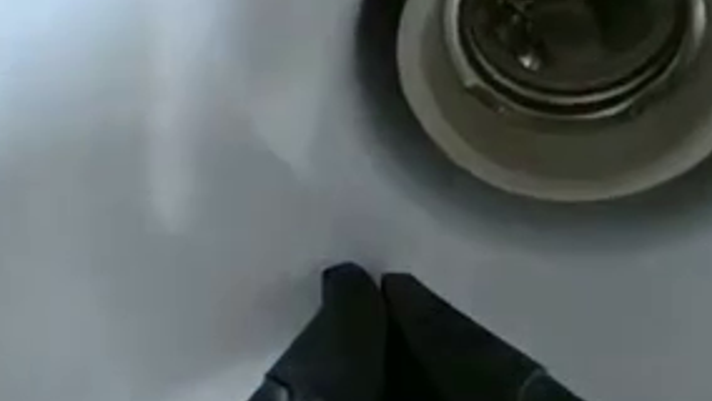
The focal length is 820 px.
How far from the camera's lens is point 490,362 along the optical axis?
79 millimetres

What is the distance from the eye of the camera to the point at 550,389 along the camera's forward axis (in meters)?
0.074

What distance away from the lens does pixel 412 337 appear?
8.5 cm

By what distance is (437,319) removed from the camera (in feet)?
0.297

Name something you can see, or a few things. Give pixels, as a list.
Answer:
- lamp shade (119, 219)
- socket (585, 16)

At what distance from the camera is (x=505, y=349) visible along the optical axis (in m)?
0.083

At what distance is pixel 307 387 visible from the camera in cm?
7.2
